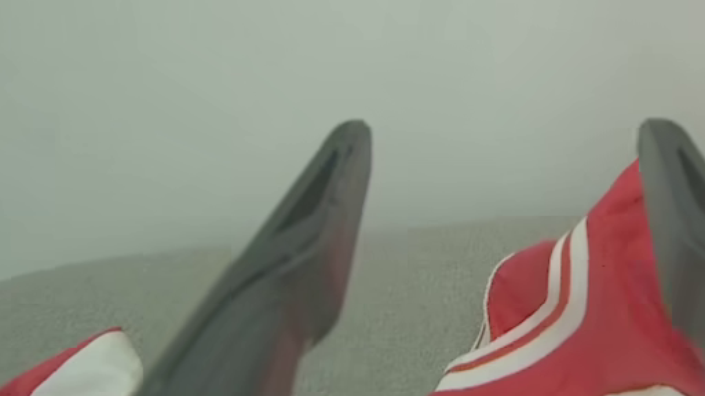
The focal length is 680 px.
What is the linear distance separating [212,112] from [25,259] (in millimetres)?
219

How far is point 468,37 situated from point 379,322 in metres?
0.260

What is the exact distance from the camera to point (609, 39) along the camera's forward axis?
499 millimetres

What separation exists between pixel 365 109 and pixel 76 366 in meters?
0.307

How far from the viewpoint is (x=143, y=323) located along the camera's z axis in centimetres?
38.6

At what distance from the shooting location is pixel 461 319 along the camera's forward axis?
0.339m

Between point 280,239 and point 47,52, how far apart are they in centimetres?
52.7

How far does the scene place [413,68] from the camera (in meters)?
0.527

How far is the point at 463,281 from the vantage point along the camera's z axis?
36.8cm

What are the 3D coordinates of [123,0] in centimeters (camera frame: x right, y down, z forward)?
(-16.8, -14.9, 52.7)

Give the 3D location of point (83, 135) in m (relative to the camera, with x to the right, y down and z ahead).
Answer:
(-0.210, -0.052, 0.581)

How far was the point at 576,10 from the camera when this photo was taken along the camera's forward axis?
1.609 ft

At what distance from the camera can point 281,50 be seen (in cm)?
53.1

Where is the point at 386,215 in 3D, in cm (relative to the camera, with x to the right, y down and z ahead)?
(3.2, 1.4, 58.7)

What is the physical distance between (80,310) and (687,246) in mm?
393

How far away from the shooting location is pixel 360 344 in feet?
1.106

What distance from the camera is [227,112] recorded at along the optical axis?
559 millimetres
